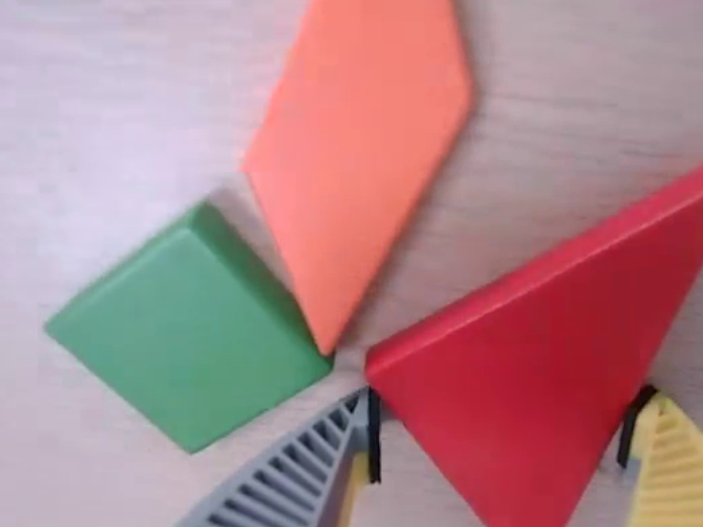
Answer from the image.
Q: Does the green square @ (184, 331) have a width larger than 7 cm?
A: No.
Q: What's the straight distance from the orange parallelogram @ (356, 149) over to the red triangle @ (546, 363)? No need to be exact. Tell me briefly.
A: Around 5 cm, point to point.
